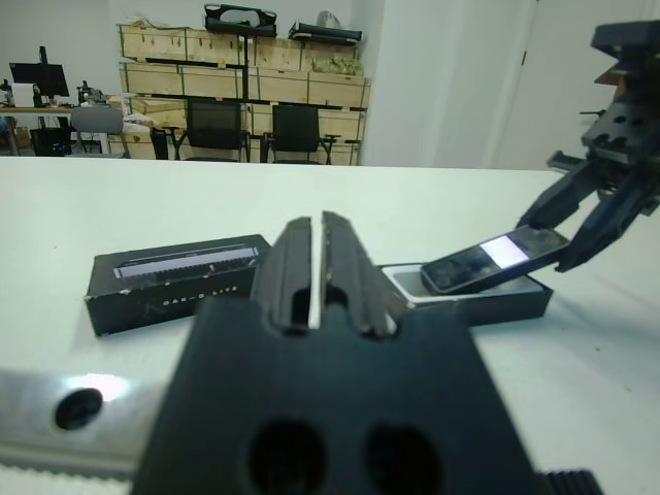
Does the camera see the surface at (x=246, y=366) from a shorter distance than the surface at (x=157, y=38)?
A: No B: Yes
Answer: B
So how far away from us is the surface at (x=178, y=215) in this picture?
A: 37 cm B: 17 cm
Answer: A
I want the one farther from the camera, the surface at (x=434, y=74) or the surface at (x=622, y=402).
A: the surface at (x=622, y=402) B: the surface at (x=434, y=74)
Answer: B
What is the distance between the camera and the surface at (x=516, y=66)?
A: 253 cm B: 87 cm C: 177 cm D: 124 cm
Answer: C
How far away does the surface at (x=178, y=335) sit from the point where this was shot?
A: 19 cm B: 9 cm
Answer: A
